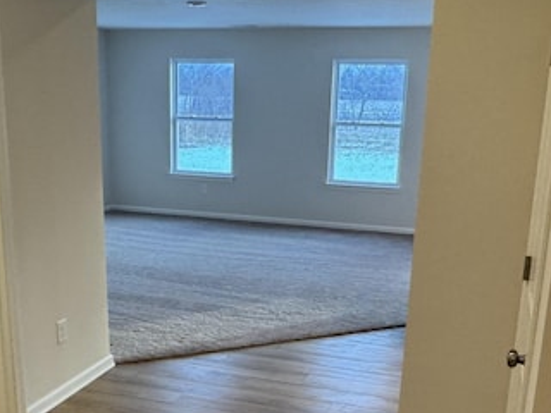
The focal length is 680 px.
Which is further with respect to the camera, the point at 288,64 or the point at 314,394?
the point at 288,64

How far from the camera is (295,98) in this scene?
901 cm

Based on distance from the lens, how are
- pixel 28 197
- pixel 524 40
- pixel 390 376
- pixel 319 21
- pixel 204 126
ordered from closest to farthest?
pixel 524 40, pixel 28 197, pixel 390 376, pixel 319 21, pixel 204 126

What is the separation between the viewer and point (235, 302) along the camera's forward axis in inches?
227

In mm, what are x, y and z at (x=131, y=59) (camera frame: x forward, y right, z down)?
(9651, -2002, -2019)

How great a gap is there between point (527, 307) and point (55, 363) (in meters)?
2.52

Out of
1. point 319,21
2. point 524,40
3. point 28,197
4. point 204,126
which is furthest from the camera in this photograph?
point 204,126

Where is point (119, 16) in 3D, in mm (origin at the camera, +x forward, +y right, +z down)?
(7596, -1698, -2043)

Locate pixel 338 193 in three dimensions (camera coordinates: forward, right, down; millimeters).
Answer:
(9032, 817, -153)

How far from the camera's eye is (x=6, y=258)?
10.6ft

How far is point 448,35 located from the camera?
2614mm

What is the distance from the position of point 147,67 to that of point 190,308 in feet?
16.5

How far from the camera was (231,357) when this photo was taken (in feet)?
14.9

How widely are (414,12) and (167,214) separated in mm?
4483

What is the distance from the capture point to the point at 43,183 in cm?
348

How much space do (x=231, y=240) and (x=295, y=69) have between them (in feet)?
7.81

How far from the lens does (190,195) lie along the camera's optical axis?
973 centimetres

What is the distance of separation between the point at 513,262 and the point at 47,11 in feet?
8.19

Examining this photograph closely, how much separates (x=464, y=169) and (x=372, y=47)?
621 centimetres

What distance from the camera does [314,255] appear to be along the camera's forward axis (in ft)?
24.8

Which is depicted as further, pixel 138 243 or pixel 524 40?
pixel 138 243

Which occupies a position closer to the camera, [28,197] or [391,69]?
[28,197]

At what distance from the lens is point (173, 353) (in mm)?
4527
